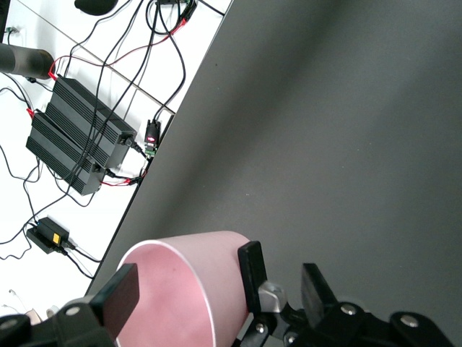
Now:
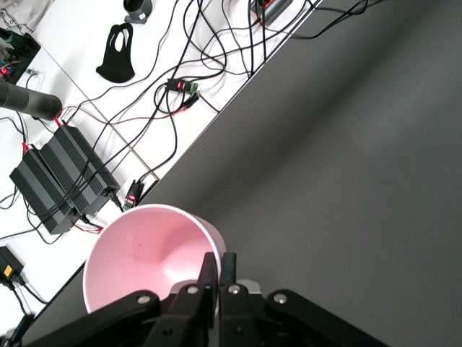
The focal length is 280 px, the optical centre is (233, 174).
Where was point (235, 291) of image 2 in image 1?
on the gripper
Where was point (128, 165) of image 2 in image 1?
[138, 105]
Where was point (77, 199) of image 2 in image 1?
[96, 153]
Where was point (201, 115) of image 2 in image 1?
[204, 23]
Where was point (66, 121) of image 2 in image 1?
[63, 74]
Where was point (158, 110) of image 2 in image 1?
[155, 33]
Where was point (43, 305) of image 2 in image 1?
[97, 263]
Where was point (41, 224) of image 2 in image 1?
[70, 187]
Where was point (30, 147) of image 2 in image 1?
[36, 111]
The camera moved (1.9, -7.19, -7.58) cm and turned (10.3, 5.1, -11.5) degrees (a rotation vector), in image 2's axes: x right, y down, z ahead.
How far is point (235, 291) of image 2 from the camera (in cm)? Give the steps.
In image 1: it moves with the camera, so can't triangulate
Depth ≈ 11.7 cm
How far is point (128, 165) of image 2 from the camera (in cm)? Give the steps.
In image 1: (138, 105)
Lens distortion: small
Corrected for the turn = (138, 105) rotated by (-10.3, -5.1, 11.5) degrees = (124, 135)
Shift in y = 135 - 165 = -30 px
Pixels from centre = 135 - 174 = -39 px
Depth = (focal length * move down - pixels from centre * move ahead) / shift = (280 * (-7.19) - (-39) * (-7.58)) / (-30) = (-2013.2 - 295.62) / (-30) = -2308.82 / (-30) = 77.0 cm
